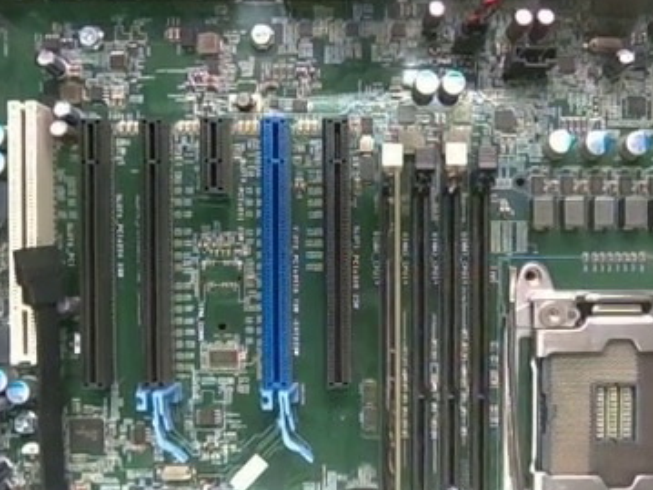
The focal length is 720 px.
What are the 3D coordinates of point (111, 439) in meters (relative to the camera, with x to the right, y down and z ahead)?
(-0.075, 0.068, 0.251)

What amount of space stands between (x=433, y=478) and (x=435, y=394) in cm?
2.9

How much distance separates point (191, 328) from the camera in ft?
0.822

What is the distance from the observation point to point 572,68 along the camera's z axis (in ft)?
0.806

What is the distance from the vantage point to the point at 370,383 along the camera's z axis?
0.810 feet

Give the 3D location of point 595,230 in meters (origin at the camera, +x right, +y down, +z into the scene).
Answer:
(0.093, -0.005, 0.243)

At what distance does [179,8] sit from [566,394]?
18.9 centimetres

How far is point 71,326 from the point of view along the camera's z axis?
9.97 inches

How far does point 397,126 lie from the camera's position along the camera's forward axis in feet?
0.816

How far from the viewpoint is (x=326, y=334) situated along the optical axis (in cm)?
24.7

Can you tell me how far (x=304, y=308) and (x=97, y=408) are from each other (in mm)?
80

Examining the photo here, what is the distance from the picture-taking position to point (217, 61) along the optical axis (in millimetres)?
252

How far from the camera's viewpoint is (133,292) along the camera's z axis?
252mm

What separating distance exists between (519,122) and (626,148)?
0.122 ft

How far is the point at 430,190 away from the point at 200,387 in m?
0.104

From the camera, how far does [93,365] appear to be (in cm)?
24.5

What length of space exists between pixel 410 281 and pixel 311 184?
4.7 centimetres

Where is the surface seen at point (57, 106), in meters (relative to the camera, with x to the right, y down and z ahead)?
(-0.088, -0.045, 0.243)
